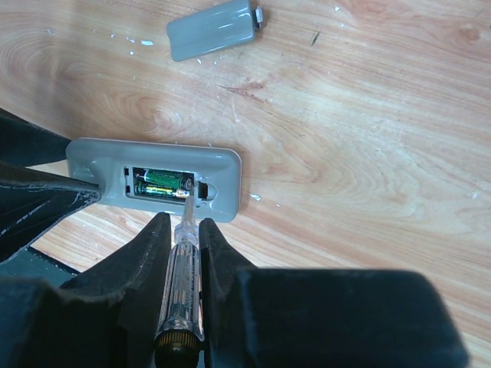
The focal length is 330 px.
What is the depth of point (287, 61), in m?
0.19
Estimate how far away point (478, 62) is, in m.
0.16
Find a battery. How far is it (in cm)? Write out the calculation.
Position in the image: (168, 179)
Endpoints: (137, 175), (193, 182)
Size in pixels = √((193 − 137)² + (182 − 175)²) = 56 px
Physical size ≈ 4.0 cm
Distance = focal length × physical size ÷ size in pixels = 330 × 4.0 ÷ 56 = 23.6 cm
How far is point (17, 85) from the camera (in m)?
0.26
